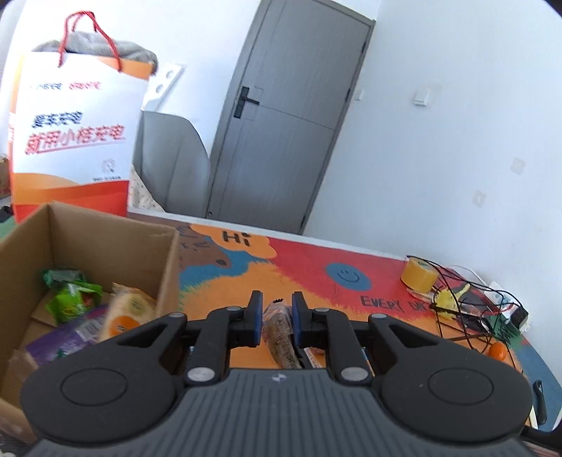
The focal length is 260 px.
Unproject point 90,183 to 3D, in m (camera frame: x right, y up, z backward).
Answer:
(-0.274, 0.076, -0.305)

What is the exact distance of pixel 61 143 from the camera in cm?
24.0

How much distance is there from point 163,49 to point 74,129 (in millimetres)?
1618

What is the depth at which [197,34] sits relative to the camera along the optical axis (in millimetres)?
1311

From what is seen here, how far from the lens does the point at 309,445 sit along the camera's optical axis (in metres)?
0.04

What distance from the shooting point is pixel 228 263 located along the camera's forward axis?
1.295ft

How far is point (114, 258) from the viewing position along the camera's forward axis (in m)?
0.23

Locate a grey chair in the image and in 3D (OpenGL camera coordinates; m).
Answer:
(169,155), at (-0.373, 0.276, -0.813)

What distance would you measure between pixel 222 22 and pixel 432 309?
6.335 feet

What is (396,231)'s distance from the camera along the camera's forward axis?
1.13 meters

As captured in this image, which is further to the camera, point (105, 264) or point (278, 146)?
point (278, 146)

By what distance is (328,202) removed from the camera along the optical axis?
1.84m

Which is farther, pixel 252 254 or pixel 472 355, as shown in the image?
pixel 252 254

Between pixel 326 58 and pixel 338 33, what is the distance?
0.25m

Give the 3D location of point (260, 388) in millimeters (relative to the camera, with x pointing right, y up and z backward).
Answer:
(-4, -36, -54)

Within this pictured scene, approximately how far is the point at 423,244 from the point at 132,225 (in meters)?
1.03

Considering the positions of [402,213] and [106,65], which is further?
[402,213]

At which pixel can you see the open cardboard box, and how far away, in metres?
(105,243), 0.219 metres

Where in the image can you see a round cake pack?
(126, 311)

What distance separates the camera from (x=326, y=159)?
193.0cm

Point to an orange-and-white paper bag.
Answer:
[74, 120]
